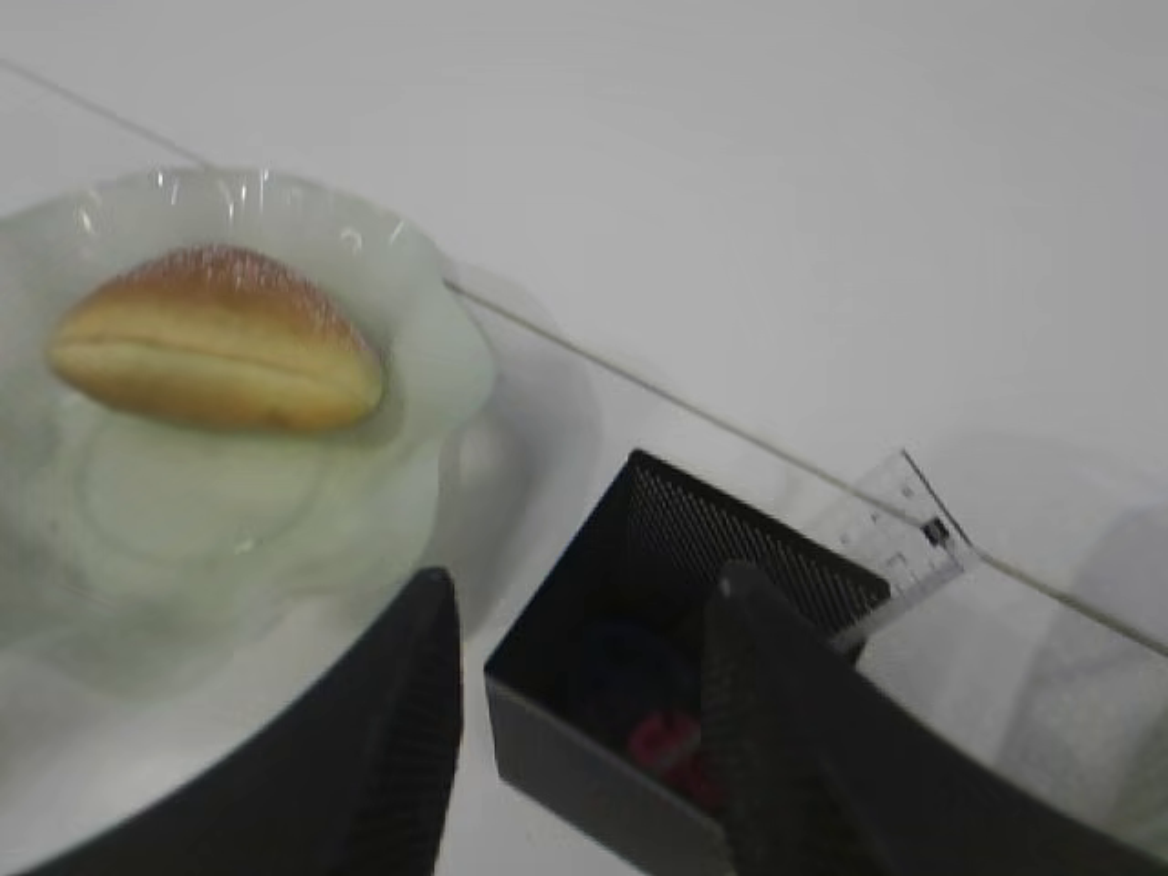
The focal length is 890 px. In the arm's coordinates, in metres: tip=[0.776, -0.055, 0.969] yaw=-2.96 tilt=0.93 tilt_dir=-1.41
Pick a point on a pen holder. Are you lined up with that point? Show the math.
Pen holder: at (603, 769)
Going straight down, the gripper lands at: (560, 711)
Offset right in the picture ≈ 0.010 m
Offset up in the picture ≈ -0.010 m
Picture right, in the arm's axes = (cos(yaw), sin(yaw)) = (cos(-2.96), sin(-2.96)) = (-0.984, -0.181)
Picture up, in the arm's axes = (-sin(yaw), cos(yaw)) = (0.181, -0.984)
Move = offset right × picture right + offset up × picture up = 0.010 × (-0.984, -0.181) + (-0.010) × (0.181, -0.984) = (-0.012, 0.008) m
New position = tip + move = (0.776, -0.055) + (-0.012, 0.008) = (0.764, -0.047) m
Length of the move = √((-0.012)² + 0.008²) = 0.014 m
Lined up (within 0.02 m)? 0.014 < 0.02, so yes
